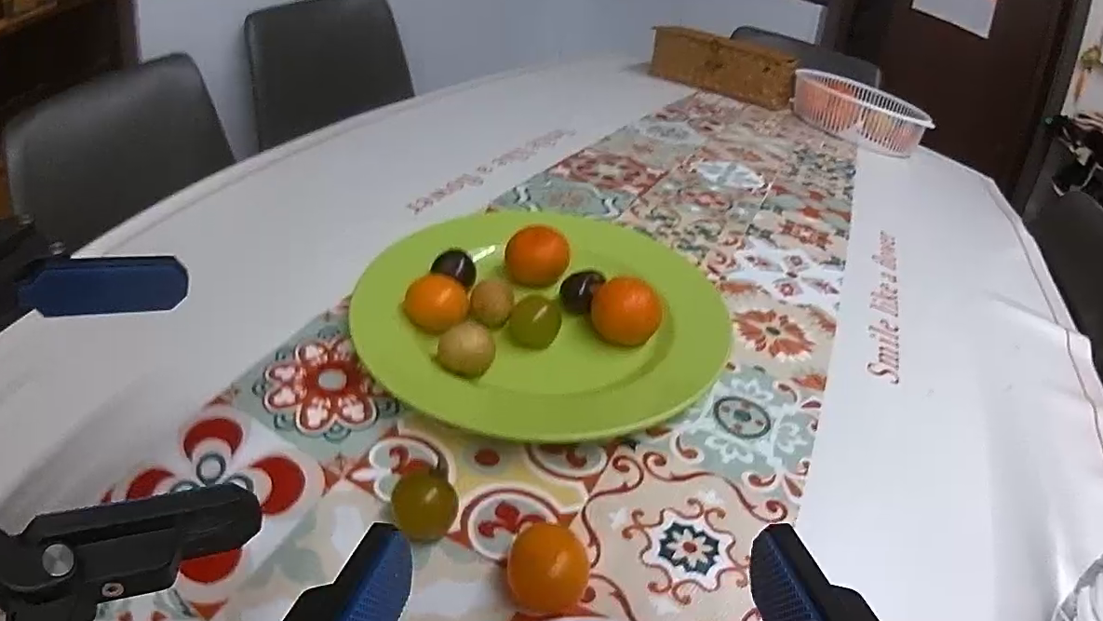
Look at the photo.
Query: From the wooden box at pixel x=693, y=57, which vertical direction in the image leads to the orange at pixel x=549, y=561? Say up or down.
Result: down
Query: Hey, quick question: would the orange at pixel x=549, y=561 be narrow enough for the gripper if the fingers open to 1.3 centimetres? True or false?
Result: False
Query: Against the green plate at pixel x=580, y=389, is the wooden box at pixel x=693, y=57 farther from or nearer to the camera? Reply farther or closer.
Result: farther
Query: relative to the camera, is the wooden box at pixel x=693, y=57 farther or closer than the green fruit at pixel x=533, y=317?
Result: farther
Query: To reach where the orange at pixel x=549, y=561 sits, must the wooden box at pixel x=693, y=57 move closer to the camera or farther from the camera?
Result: closer
